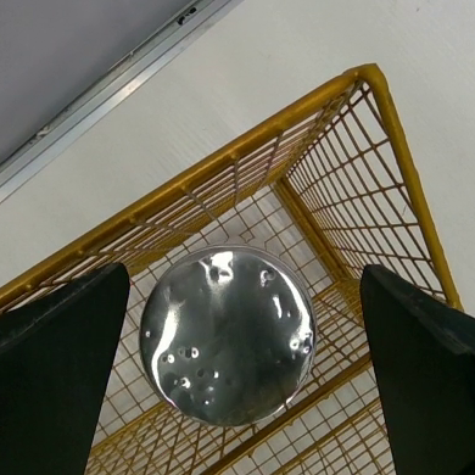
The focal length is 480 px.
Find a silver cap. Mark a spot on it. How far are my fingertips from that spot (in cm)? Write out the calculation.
Where the fingertips would meet: at (244, 274), depth ~ 14.9 cm
Silver cap: at (227, 330), depth ~ 15.2 cm
Forward = object depth - fingertip depth = 15.2 - 14.9 = 0.3 cm
Right of the fingertips ~ -0.6 cm
Down from the fingertips ~ 1.9 cm
Total distance = sqrt(forward**2 + right**2 + down**2) = sqrt(0.3**2 + (-0.6)**2 + 1.9**2) = 2.0 cm
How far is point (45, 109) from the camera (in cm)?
35.4
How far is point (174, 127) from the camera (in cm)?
34.3
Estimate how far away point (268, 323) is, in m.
0.15
